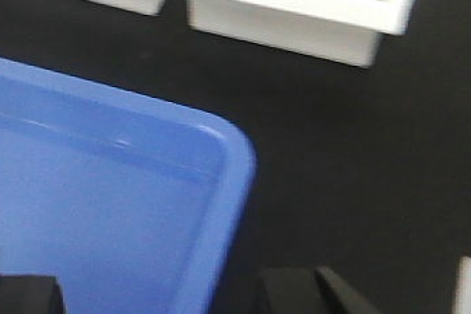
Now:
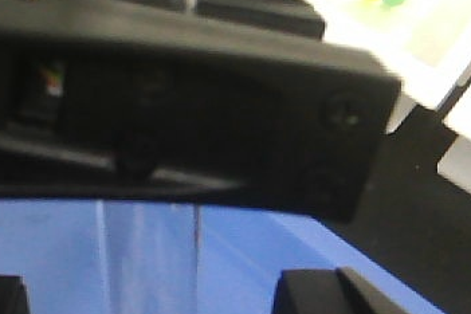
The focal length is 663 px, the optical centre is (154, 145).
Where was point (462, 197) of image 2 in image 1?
[217, 41]
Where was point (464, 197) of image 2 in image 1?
[219, 40]
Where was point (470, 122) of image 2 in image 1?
out of view
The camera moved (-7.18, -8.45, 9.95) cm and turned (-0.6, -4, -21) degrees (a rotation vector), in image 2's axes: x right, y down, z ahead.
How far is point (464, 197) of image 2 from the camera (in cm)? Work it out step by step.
Same point in image 1: (219, 40)
Lens distortion: small
With the camera's turn undone = (219, 40) rotated by (0.6, 4, 21) degrees = (300, 71)
Shift in x = 300 − 464 = -164 px
Pixels from centre = 300 − 154 = 146 px
Depth = (focal length × move right − pixels from centre × move ahead) ÷ shift = (663 × (-7.18) − 146 × 9.95) ÷ (-164) = (-4760.34 − 1452.7) ÷ (-164) = -6213.04 ÷ (-164) = 37.9 cm
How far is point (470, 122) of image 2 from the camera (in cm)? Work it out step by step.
Same point in image 1: out of view, so can't triangulate
Estimated depth ≈ 34.0 cm
